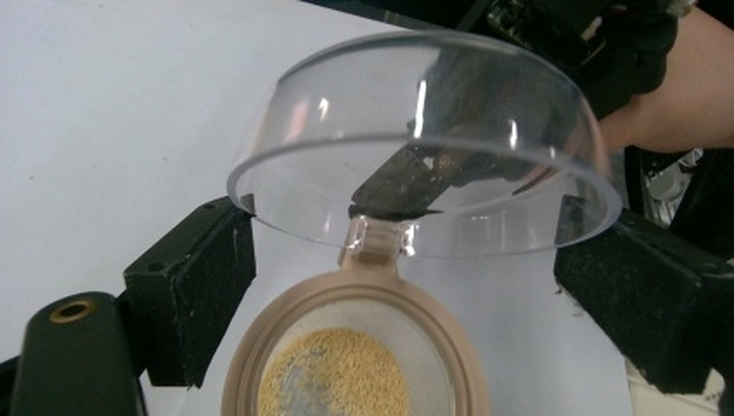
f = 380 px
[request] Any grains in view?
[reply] yep
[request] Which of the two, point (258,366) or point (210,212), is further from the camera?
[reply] point (258,366)
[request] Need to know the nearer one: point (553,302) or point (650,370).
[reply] point (650,370)
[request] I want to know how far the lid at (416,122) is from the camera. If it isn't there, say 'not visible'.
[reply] 2.1 in
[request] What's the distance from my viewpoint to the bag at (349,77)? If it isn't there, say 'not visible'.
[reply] not visible
